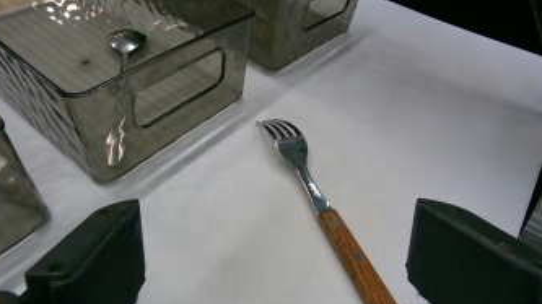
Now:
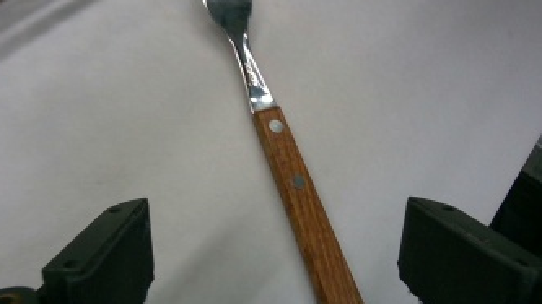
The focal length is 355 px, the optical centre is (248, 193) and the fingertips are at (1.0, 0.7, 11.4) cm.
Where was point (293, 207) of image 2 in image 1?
[357, 274]
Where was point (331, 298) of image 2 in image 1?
out of view
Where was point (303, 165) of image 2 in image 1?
[358, 246]
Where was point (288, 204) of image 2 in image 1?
[353, 272]
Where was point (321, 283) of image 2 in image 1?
out of view
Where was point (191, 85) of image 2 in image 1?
[273, 199]
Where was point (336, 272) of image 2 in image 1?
out of view
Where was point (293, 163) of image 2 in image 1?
[352, 245]
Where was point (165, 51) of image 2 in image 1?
[253, 179]
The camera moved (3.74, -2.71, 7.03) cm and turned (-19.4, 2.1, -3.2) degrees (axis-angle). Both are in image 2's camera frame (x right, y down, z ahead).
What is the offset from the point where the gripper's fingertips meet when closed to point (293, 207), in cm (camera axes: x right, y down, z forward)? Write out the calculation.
In image 1: (357, 274)
Lens distortion: small
With the camera's turn undone = (357, 274) rotated by (19.4, -2.1, 3.2) degrees = (339, 158)
Disparity in y = 158 − 207 = -49 px
Pixels from centre = 158 − 193 = -35 px
Depth = (focal length × move down − pixels from centre × move ahead) ÷ disparity = (355 × (-2.71) − (-35) × 7.03) ÷ (-49) = (-962.05 − (-246.05)) ÷ (-49) = -716 ÷ (-49) = 14.6 cm
Right of the camera = (x − centre x) × depth ÷ focal length = (293 − 248) × 14.6 ÷ 355 = 1.9 cm
Down from the camera = (y − centre y) × depth ÷ focal length = (207 − 193) × 14.6 ÷ 355 = 0.6 cm
From the fingertips = (right, down, depth) − fingertips = (1.9, 0.6, 14.6) − (1.0, 0.7, 11.4) = (0.9, -0.1, 3.2) cm
Between the fingers? no
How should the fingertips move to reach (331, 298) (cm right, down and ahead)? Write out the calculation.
In image 1: out of view, so can't triangulate
Estimated depth ≈ 13.6 cm
Right of the camera = (x − centre x) × depth ÷ focal length = (331 − 248) × 13.6 ÷ 355 = 3.2 cm
Down from the camera = (y − centre y) × depth ÷ focal length = (298 − 193) × 13.6 ÷ 355 = 4.0 cm
From the fingertips = (right, down, depth) − fingertips = (3.2, 4.0, 13.6) − (1.0, 0.7, 11.4) = (2.2, 3.3, 2.2) cm
Between the fingers? no
